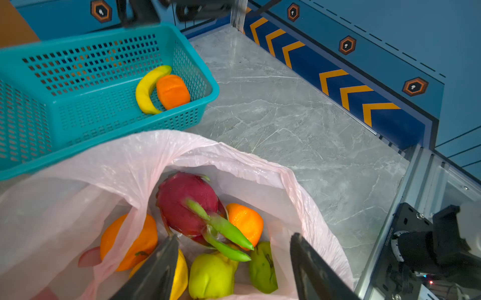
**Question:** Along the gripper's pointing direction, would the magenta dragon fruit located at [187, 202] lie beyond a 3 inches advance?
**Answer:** Yes.

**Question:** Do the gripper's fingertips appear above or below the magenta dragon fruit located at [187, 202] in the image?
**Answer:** In the image, the gripper's fingertips are below the magenta dragon fruit located at [187, 202].

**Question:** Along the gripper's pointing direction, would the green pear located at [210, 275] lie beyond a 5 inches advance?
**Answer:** No.

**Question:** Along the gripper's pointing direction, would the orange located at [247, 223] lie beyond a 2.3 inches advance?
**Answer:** Yes.

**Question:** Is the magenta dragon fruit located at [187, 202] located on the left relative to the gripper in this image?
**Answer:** Yes.

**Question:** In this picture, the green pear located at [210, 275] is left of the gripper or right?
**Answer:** The side of the gripper that the green pear located at [210, 275] is on is the left.

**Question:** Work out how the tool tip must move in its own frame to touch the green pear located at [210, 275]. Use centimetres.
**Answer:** The fingertips will meet the green pear located at [210, 275] after a gripper-frame move of 3.0 centimetres left, 15.9 centimetres down and 7.0 centimetres forward.

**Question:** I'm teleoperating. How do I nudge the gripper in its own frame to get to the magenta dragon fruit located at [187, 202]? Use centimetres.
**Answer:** Measured from the fingertips in gripper coordinates, the magenta dragon fruit located at [187, 202] lies 6.4 centimetres left, 8.5 centimetres down and 12.0 centimetres forward.

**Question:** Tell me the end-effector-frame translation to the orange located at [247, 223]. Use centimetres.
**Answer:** The hand-frame displacement from the fingertips to the orange located at [247, 223] is 2.2 centimetres right, 12.9 centimetres down and 12.2 centimetres forward.

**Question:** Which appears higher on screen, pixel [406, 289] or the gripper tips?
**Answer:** In the picture, the gripper tips appear higher than pixel [406, 289].

